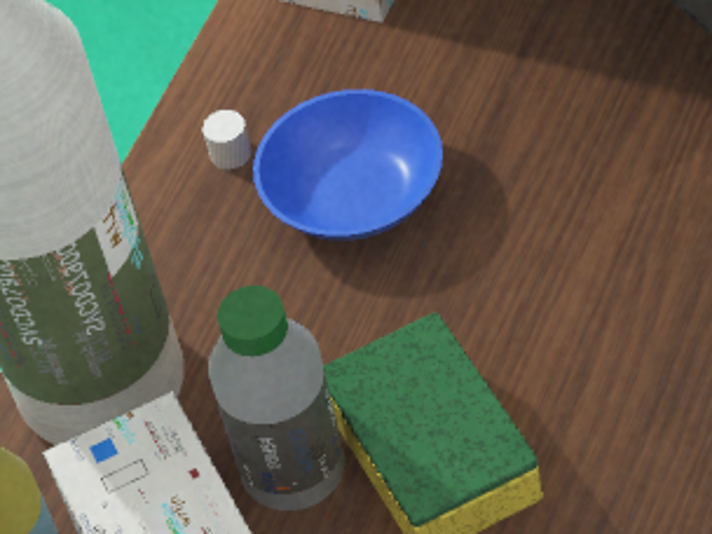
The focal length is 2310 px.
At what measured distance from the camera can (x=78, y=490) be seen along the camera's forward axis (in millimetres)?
1048

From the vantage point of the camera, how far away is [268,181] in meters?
1.211

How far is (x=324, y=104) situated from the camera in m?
1.232

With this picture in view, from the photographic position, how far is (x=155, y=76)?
260.8 centimetres

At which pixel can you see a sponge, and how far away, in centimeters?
(432,434), 108.1 centimeters
